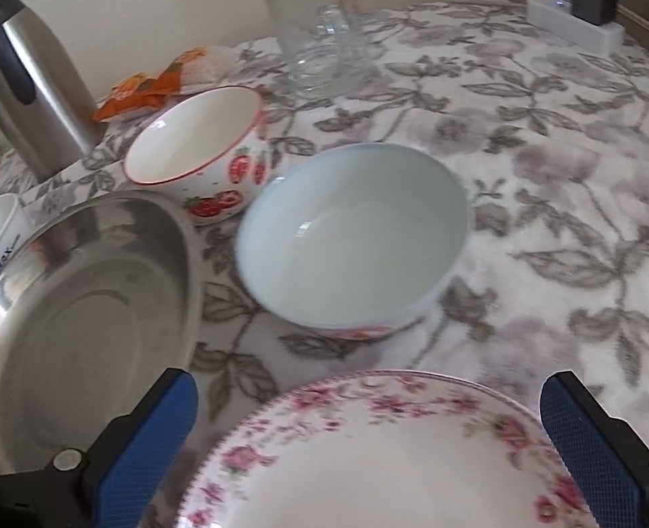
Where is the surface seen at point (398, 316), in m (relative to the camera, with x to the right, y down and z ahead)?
(0.029, 0.020, 0.158)

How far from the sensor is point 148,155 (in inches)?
11.85

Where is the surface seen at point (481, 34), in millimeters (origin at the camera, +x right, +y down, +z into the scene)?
(169, -256, 384)

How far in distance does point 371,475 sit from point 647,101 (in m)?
0.370

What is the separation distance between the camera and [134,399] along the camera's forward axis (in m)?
0.197

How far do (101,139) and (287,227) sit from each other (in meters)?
0.387

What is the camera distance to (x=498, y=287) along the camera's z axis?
208 millimetres

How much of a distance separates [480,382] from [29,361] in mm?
289

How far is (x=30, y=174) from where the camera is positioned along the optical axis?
0.487 metres

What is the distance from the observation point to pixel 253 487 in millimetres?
171

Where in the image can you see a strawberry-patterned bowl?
[204, 154]

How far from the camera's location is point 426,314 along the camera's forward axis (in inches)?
8.34

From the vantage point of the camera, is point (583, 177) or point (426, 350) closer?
point (426, 350)

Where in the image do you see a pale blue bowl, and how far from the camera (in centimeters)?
(351, 233), 22.9 centimeters

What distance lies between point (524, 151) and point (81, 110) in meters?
0.491

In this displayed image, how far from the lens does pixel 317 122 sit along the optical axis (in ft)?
1.103

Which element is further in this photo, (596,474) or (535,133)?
(535,133)

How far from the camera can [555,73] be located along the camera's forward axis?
0.314 m

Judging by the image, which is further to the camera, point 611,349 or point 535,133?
point 535,133
